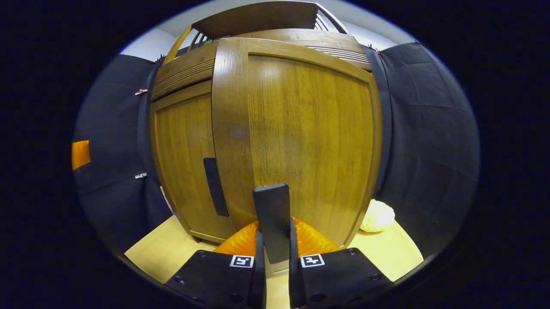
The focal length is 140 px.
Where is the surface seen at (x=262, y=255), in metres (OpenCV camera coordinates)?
(-0.009, 0.077, 0.072)

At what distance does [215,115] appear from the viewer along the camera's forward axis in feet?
0.31

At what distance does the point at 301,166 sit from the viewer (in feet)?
0.47

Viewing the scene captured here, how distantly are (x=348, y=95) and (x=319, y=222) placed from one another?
0.20m

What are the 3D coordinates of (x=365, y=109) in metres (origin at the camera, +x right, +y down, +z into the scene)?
(0.123, -0.075, 0.149)

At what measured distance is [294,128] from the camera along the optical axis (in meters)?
0.13

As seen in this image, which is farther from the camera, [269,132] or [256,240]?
[269,132]

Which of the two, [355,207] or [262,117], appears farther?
[355,207]

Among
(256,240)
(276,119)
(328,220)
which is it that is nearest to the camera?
(256,240)

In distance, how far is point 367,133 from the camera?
0.516 feet

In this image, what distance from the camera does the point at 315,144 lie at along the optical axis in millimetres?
142

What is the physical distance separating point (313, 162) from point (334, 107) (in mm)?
75

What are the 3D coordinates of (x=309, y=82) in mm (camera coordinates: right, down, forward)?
(36, -92, 125)

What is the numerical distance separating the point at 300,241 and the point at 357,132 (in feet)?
0.51

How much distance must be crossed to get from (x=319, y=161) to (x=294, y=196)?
5.1 cm

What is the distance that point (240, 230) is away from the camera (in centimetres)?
10.6

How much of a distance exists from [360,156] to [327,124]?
74 mm

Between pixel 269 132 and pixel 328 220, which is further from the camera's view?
pixel 328 220

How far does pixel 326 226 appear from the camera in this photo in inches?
6.92

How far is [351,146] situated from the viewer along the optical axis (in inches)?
6.11

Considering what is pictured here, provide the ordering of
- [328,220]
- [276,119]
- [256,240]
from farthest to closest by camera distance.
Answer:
[328,220], [276,119], [256,240]

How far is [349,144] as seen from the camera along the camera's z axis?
0.15 meters

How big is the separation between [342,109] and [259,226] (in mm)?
170
